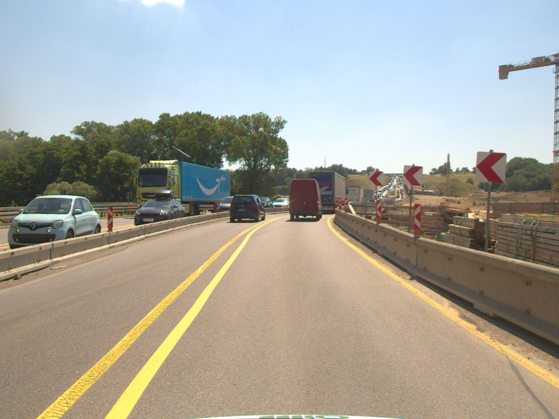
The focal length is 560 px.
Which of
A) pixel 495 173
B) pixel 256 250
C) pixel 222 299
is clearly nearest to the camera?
pixel 222 299

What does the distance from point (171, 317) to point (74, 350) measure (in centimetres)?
187

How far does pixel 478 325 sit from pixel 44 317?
5697 mm

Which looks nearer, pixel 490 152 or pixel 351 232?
pixel 490 152

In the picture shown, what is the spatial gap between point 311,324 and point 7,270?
6360 millimetres

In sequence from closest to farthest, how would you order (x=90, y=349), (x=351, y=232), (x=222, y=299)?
1. (x=90, y=349)
2. (x=222, y=299)
3. (x=351, y=232)

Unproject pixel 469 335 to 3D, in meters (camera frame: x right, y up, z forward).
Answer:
(2.32, -1.47, 6.93)

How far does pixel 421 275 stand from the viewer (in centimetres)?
1158

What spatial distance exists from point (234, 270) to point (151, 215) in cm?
1635

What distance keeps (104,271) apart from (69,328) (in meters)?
5.54

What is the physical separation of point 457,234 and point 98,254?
12448 millimetres

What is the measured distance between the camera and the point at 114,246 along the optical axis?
16758 millimetres

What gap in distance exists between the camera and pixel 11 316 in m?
7.33

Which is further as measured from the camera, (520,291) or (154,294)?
(154,294)

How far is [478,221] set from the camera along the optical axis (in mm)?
18015

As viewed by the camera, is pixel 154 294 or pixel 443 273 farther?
pixel 443 273

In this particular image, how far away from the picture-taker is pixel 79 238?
16.7 m

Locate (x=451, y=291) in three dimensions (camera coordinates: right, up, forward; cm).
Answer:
(303, -138, 997)

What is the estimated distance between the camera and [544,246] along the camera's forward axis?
42.3ft

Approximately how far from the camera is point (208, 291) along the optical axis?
9.68 meters

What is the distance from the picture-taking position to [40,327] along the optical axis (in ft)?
22.2

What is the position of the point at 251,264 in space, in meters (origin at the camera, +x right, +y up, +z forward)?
(-0.69, -1.28, 13.74)

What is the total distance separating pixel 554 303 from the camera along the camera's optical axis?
6508mm
